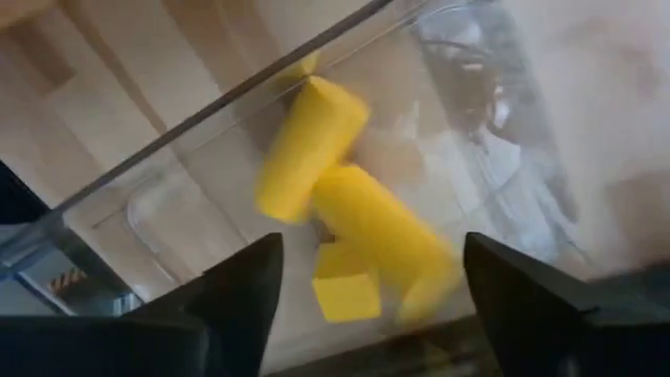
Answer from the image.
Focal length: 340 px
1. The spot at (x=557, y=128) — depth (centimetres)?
15.9 cm.
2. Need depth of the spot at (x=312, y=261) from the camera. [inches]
8.5 in.
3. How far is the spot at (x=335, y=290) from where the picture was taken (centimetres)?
18.6 cm.
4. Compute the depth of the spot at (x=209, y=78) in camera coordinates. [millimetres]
163 mm.
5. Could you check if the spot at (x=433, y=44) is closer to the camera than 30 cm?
Yes.
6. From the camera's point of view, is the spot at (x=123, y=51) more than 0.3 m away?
No.
